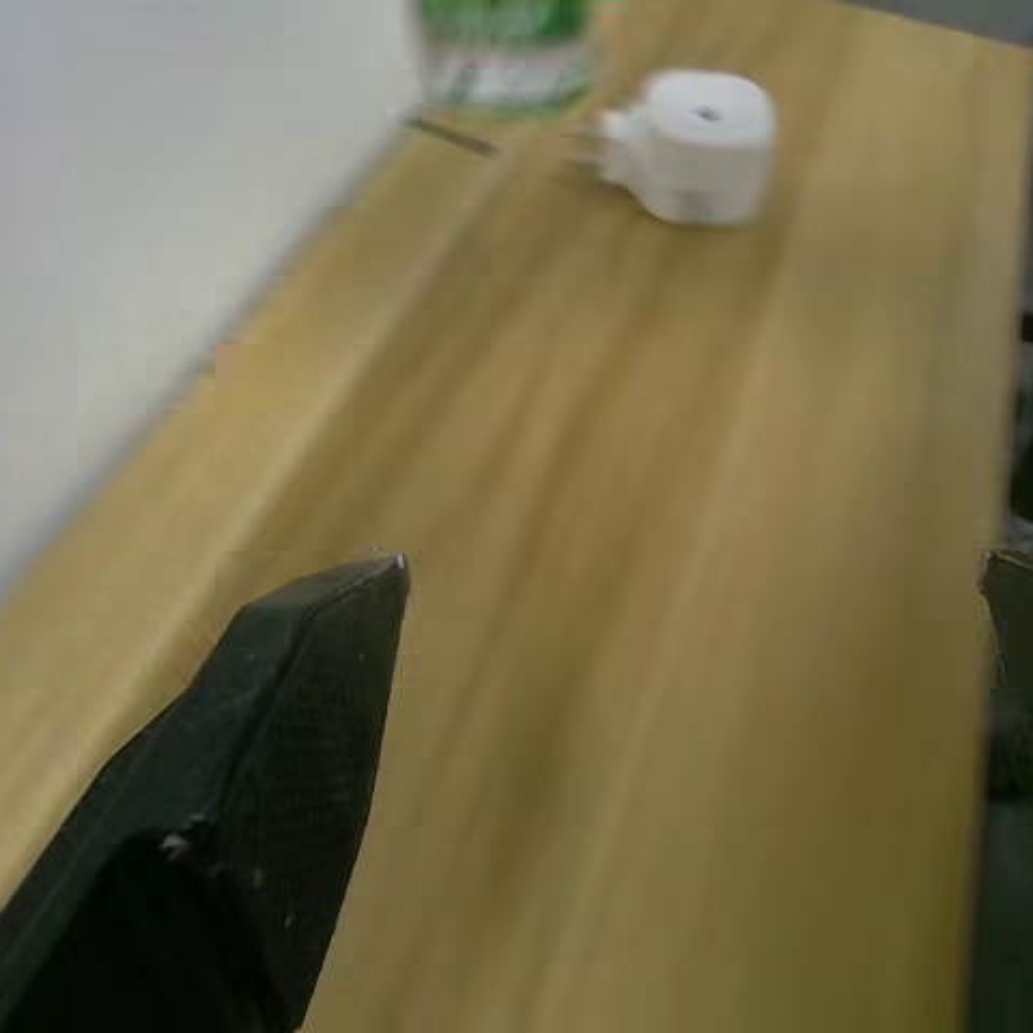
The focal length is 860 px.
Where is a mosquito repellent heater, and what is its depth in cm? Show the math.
Pixel: (685, 147)
Edges: (594, 137), (772, 155)
Span in pixels = sqrt((772 - 594)^2 + (155 - 137)^2) = 179 px
Real span ≈ 7.7 cm
Distance from the camera = focal length * real span / span in pixels = 860 * 7.7 / 179 = 37.0 cm
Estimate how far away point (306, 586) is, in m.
0.088
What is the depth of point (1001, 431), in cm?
31.7
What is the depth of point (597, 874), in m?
0.221
